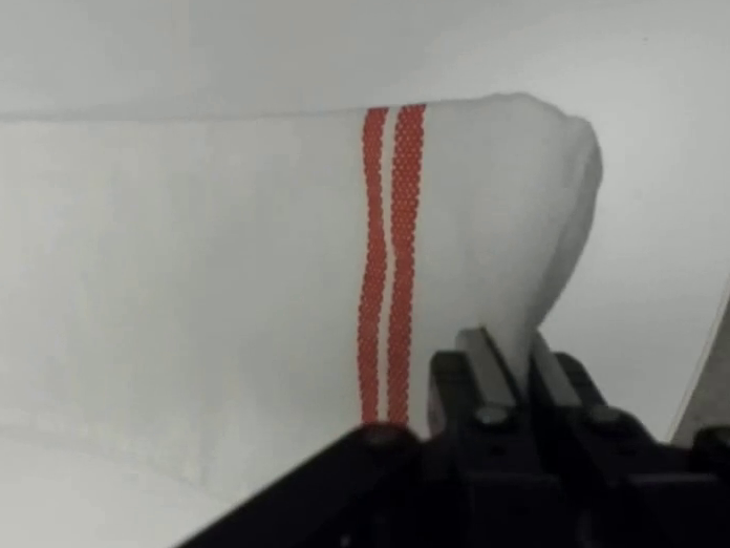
Please report the distance between the lens and the towel @ column 169, row 265. A rough figure will do.

That's 33 centimeters.

farther from camera: the spot at pixel column 681, row 466 than the spot at pixel column 444, row 46?

No

So how far away from us is the spot at pixel column 35, row 277 in this picture? A rough figure will do.

It's roughly 35 centimeters from the lens.

